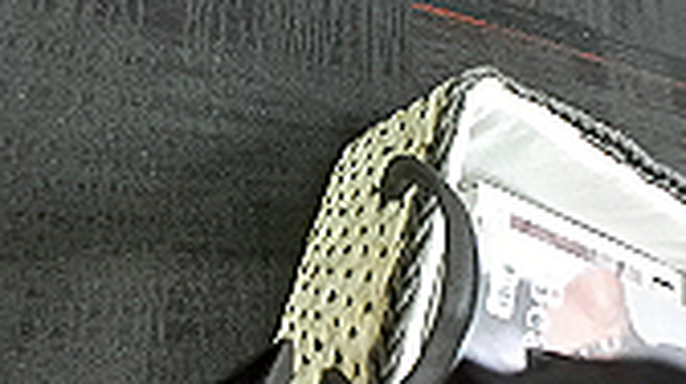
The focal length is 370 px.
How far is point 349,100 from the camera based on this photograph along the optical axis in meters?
0.383

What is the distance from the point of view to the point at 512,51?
0.489 metres

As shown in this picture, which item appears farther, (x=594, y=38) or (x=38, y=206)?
(x=594, y=38)

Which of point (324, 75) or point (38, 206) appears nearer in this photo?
point (38, 206)

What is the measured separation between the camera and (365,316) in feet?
0.669

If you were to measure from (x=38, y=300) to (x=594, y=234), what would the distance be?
1.529ft

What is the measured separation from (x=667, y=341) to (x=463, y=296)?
286 mm

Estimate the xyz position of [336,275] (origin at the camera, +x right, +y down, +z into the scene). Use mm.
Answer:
(-1, 52, 259)

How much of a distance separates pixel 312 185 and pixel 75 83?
211mm

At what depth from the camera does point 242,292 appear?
316mm

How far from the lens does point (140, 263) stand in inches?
11.42

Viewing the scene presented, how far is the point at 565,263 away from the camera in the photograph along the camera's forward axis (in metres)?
0.267

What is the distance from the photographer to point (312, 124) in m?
0.364

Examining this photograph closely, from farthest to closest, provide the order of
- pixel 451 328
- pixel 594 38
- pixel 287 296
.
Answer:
pixel 594 38
pixel 287 296
pixel 451 328

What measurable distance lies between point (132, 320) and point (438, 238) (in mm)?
241

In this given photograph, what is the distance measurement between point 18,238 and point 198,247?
4.82 inches

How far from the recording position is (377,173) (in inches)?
10.46

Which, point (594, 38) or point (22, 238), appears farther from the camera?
point (594, 38)

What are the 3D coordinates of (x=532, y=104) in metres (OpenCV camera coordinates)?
(0.121, -0.061, 0.227)

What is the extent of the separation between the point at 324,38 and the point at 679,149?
631mm

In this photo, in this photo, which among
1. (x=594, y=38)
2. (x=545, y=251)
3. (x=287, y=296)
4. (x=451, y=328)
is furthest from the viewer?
(x=594, y=38)

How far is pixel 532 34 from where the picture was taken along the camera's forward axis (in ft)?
1.671

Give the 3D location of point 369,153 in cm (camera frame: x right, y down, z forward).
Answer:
(2.5, -3.9, 29.3)
